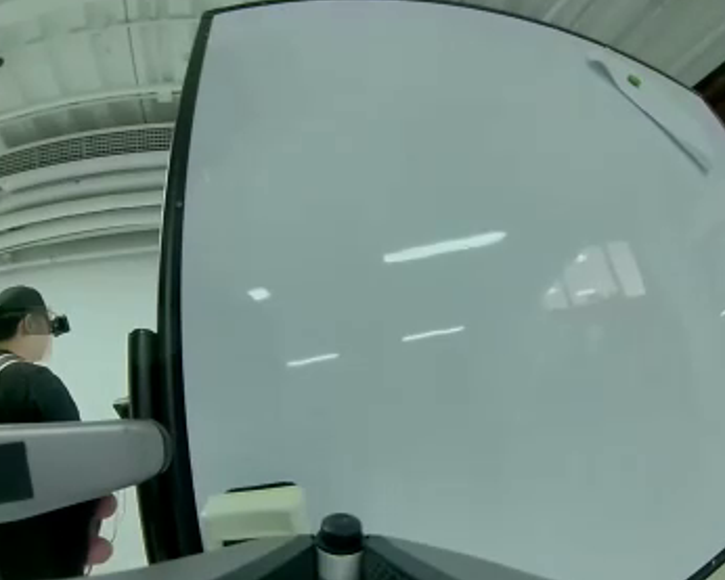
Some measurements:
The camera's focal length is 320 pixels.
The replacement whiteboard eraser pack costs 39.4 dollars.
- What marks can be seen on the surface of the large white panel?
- Bright streaks of reflected light
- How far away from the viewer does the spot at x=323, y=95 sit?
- 33.5 cm.
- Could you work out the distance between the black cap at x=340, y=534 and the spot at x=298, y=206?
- 24.3 cm.
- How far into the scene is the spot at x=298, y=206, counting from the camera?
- 26.7 cm.
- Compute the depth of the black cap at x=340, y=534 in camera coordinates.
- 8.2 cm.
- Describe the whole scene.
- A large, glossy white board with a dark frame fills most of the view, seen through a wide-angle lens. On the left, a person in dark clothing and a cap stands in front of a pale wall, under a ceiling with ridges and a vent. Parts of a grey and black device show along the bottom and left edges, near a pale yellowish block.
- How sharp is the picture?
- Somewhat soft and blurry
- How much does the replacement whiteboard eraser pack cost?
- 39.4 dollars
